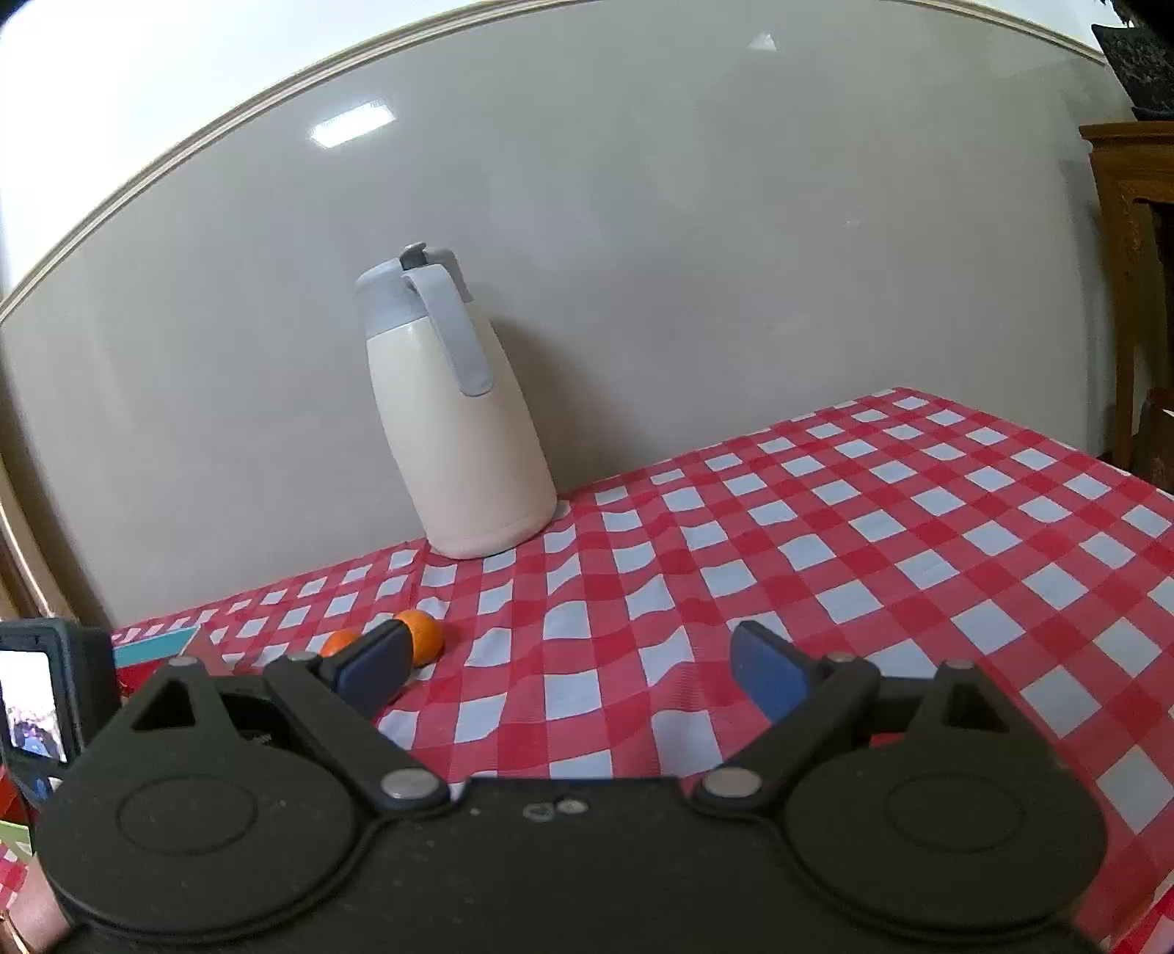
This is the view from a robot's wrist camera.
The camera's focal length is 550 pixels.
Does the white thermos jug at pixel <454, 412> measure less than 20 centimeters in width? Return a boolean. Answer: true
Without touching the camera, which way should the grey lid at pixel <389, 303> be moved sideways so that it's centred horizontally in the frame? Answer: right
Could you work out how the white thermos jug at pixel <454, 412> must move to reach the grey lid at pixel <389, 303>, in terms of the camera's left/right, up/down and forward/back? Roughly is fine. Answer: left by 5 centimeters, up by 9 centimeters and back by 3 centimeters
